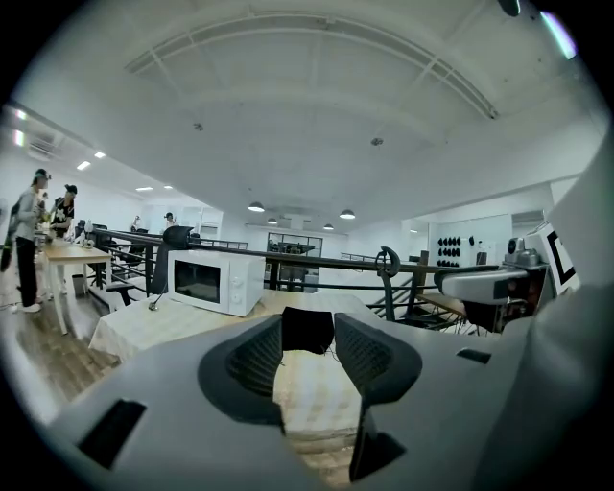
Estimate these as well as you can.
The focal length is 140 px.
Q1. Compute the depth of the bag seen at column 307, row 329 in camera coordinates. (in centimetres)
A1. 54 cm.

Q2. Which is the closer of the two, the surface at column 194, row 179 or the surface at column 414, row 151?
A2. The surface at column 414, row 151.

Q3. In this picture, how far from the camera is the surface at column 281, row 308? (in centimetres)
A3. 73 cm.

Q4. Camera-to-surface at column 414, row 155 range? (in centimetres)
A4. 253 cm.

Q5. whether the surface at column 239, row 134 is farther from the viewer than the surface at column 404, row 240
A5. No.

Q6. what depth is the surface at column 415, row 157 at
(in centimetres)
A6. 259 cm.

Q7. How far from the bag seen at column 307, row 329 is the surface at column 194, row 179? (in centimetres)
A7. 415 cm.

